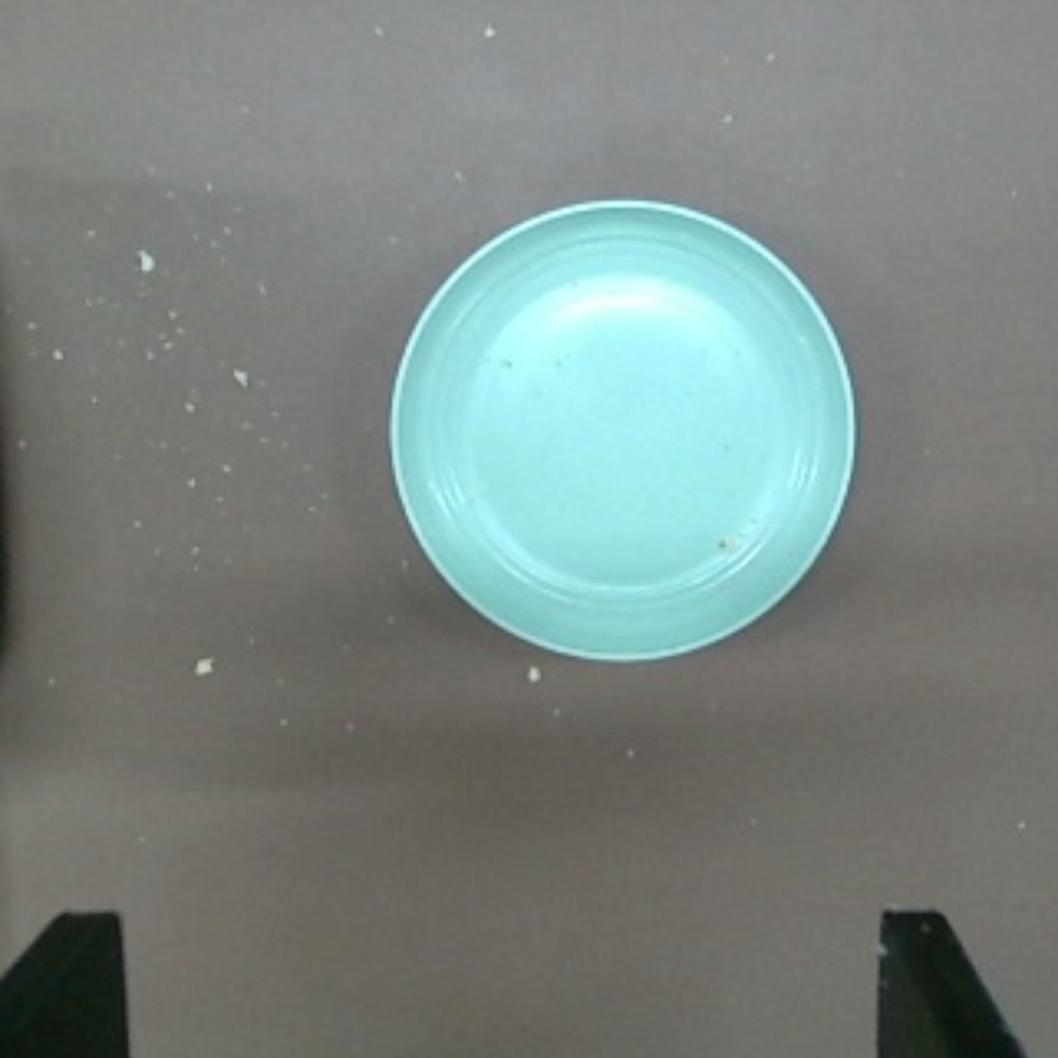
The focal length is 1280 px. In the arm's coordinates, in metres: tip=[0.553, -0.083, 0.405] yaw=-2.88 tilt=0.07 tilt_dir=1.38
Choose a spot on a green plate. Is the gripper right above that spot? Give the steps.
Green plate: at (624, 430)
Going straight down, the gripper lands at: (592, 458)
Offset right in the image ≈ 0.015 m
Offset up in the image ≈ 0.013 m
Image right, in the arm's axes = (cos(yaw), sin(yaw)) = (cos(-2.88), sin(-2.88)) = (-0.966, -0.259)
Image up, in the arm's axes = (-sin(yaw), cos(yaw)) = (0.259, -0.966)
Move = offset right × image right + offset up × image up = 0.015 × (-0.966, -0.259) + 0.013 × (0.259, -0.966) = (-0.011, -0.016) m
New position = tip + move = (0.553, -0.083) + (-0.011, -0.016) = (0.542, -0.099) m
Distance to move = √((-0.011)² + (-0.016)²) = 0.019 m
Lined up (within 0.02 m)? 0.019 < 0.02, so yes
